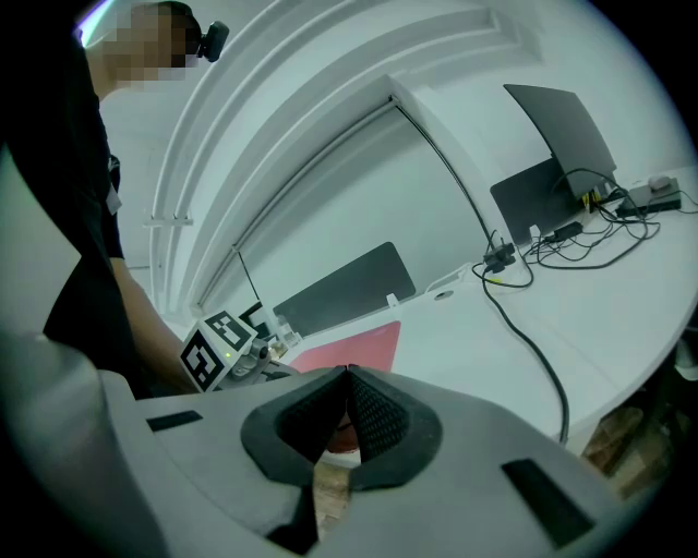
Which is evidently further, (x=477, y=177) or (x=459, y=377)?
(x=477, y=177)

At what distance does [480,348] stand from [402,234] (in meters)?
0.754

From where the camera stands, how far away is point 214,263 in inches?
61.48

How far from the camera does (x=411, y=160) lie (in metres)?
0.754

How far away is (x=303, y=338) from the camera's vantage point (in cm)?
92.2

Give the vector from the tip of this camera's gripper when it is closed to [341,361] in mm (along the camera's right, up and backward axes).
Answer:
(-12, -161, -317)

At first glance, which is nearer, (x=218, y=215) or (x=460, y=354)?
(x=460, y=354)

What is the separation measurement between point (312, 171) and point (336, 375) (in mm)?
1252

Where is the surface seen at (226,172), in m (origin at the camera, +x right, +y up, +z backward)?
(-0.913, 0.820, -0.930)

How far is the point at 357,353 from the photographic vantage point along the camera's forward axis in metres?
0.423

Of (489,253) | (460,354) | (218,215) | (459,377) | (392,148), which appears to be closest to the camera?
(459,377)

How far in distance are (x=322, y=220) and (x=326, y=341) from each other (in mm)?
761

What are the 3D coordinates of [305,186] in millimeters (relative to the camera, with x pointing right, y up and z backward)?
(-301, 673, -1049)

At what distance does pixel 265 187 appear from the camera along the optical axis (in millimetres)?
1038

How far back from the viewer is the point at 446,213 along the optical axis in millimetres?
742

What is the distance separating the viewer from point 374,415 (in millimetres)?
75

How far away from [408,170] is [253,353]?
102.1 cm

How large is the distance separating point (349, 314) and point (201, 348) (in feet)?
2.162

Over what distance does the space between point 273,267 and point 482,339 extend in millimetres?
1405

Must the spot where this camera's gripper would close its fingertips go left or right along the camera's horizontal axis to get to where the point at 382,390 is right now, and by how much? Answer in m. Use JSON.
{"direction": "right", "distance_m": 0.025}

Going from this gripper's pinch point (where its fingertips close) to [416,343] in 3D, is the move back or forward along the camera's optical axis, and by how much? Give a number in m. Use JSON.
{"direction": "forward", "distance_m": 0.219}

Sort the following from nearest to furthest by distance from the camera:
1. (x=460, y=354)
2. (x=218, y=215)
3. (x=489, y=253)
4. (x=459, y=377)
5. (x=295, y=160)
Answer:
(x=459, y=377), (x=460, y=354), (x=489, y=253), (x=295, y=160), (x=218, y=215)

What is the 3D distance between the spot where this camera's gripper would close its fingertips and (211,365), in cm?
14.1

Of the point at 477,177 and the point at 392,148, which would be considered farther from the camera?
the point at 392,148

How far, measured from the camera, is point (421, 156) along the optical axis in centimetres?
72.8

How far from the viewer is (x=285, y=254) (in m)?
1.231

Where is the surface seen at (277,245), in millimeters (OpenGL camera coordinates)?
(-572, 295, -1251)
